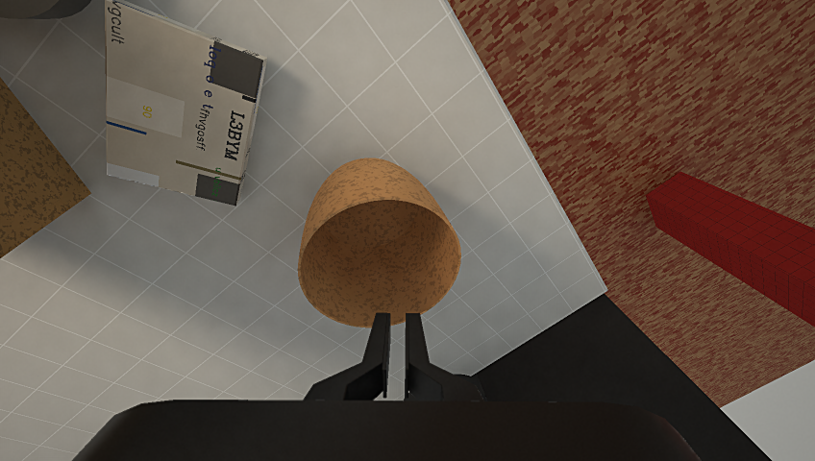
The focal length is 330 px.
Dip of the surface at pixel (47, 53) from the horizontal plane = 0 deg
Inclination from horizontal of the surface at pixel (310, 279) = 89 deg
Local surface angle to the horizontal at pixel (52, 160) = 90 deg
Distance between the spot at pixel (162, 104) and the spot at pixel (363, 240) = 0.127 meters
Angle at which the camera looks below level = 56 deg
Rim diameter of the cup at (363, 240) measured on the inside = 0.075 meters
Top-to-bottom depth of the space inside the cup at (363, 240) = 0.065 meters
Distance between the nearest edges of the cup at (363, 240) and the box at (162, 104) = 0.038 meters
